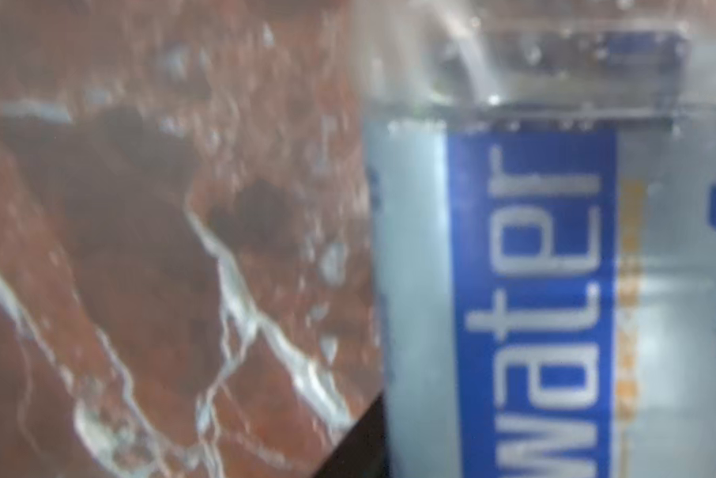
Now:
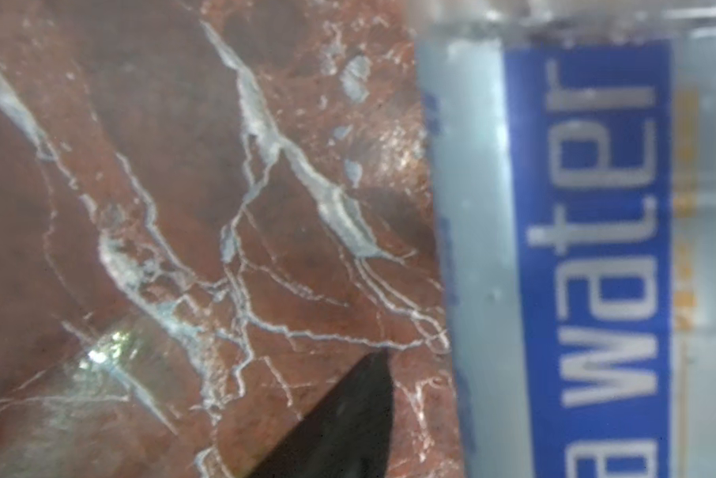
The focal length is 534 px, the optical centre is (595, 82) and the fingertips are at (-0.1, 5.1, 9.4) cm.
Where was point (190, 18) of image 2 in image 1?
[174, 207]
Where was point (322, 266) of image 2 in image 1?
[295, 434]
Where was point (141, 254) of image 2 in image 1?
[115, 423]
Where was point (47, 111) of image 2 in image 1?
[28, 290]
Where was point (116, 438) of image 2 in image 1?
out of view
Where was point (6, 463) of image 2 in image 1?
out of view
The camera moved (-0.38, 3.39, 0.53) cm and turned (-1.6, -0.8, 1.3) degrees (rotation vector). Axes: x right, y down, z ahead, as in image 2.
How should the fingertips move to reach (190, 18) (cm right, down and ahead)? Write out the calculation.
Same point in image 1: (174, 207)
Lens distortion: small
Without the rotation = (174, 207) rotated by (1.6, 0.8, -1.3) degrees = (191, 199)
Disparity in y = 199 - 18 = 181 px
Pixels from centre = 199 - 82 = 117 px
Depth = (focal length * move down - pixels from centre * move ahead) / disparity = (534 * 3.39 - 117 * 0.53) / 181 = (1810.26 - 62.01) / 181 = 1748.25 / 181 = 9.7 cm
Right of the camera = (x - centre x) * depth / focal length = (190 - 595) * 9.7 / 534 = -7.4 cm
Down from the camera = (y - centre y) * depth / focal length = (18 - 82) * 9.7 / 534 = -1.2 cm
Offset = (right, down, depth) - fingertips = (-7.4, -1.2, 9.7) - (-0.1, 5.1, 9.4) = (-7.3, -6.3, 0.3) cm
Between the fingers? no
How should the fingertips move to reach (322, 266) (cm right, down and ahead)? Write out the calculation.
Same point in image 1: (295, 434)
Lens distortion: small
Without the rotation = (295, 434) rotated by (1.6, 0.8, -1.3) degrees = (318, 417)
Disparity in y = 417 - 266 = 151 px
Pixels from centre = 417 - 82 = 335 px
Depth = (focal length * move down - pixels from centre * move ahead) / disparity = (534 * 3.39 - 335 * 0.53) / 151 = (1810.26 - 177.55) / 151 = 1632.71 / 151 = 10.8 cm
Right of the camera ~ -5.5 cm
Down from the camera ~ 3.5 cm
Offset = (right, down, depth) - fingertips = (-5.5, 3.5, 10.8) - (-0.1, 5.1, 9.4) = (-5.4, -1.6, 1.4) cm
Between the fingers? no
